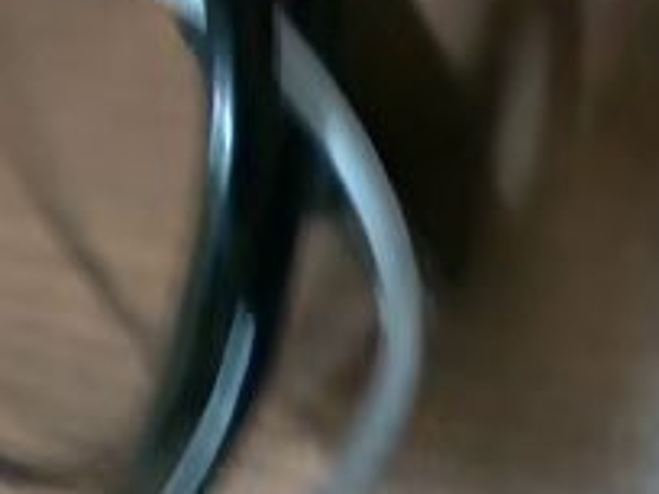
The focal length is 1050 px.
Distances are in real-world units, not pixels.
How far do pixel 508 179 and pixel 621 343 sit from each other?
19 mm

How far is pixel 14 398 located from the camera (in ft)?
0.480

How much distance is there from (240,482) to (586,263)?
5.4cm

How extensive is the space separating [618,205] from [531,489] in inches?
1.20

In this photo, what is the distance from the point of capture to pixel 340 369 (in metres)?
0.114

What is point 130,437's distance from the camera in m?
0.134

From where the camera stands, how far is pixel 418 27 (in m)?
0.101

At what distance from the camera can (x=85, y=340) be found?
0.134 metres

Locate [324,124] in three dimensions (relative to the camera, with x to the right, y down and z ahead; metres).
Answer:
(0.000, -0.012, 0.104)

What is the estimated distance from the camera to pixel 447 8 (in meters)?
0.099

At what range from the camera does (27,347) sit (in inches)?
5.60

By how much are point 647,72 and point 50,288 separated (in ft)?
0.261

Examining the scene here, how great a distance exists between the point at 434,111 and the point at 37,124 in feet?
0.162

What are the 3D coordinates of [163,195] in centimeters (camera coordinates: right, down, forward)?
(-1.7, -0.5, 11.7)

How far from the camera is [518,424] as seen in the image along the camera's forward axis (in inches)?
4.03

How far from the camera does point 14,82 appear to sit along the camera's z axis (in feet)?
0.416

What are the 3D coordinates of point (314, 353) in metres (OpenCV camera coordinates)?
(-0.001, 0.012, 0.115)

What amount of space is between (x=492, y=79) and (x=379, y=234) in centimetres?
1.9
